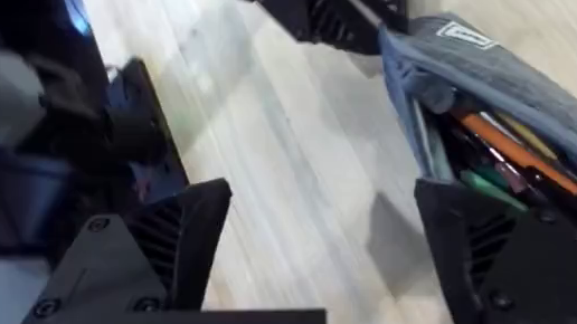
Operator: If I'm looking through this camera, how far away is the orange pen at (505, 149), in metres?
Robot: 0.243 metres
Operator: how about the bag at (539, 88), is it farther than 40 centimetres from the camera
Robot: No
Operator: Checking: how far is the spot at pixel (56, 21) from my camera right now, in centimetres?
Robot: 231.7 centimetres
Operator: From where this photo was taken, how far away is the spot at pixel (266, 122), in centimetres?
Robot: 41.4 centimetres
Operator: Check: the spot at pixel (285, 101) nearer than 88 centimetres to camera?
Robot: Yes
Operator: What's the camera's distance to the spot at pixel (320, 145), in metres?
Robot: 0.375 metres
